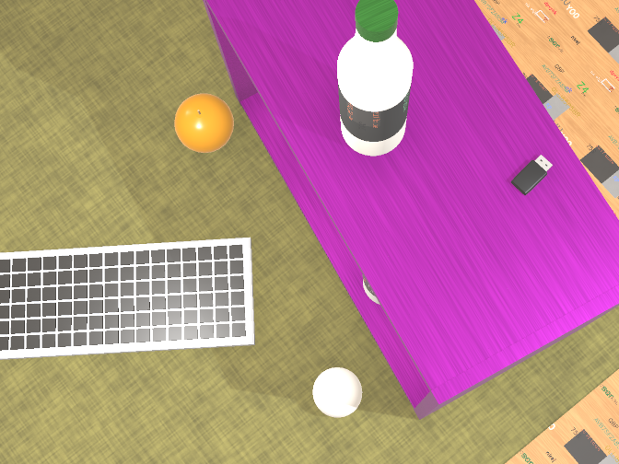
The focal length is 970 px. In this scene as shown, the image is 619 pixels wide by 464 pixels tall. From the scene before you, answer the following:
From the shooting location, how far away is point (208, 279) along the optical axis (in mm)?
1155

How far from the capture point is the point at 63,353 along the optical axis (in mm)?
1147

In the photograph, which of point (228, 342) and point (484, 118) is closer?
point (484, 118)

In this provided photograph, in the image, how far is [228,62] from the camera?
3.587ft

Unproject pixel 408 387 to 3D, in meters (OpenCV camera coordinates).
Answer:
(0.114, 0.179, 1.116)

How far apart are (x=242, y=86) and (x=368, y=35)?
51.0 cm

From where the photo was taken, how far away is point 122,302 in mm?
1154

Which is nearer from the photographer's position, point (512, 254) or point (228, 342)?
point (512, 254)

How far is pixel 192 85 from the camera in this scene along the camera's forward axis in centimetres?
123.3

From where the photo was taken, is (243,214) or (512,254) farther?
(243,214)

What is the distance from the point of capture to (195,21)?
1.254m

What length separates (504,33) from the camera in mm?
2137

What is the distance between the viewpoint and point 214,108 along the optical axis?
1157 mm

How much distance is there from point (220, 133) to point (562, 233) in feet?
1.514

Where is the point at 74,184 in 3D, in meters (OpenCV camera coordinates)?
(-0.296, -0.060, 1.210)

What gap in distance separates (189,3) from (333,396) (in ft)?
1.799

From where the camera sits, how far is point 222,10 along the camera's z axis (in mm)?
933

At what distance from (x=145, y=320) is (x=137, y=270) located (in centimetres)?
6.3

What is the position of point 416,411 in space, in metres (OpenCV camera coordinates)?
(0.122, 0.205, 1.097)

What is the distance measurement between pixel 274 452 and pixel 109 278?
0.287 m

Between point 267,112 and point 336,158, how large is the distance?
33.2 centimetres
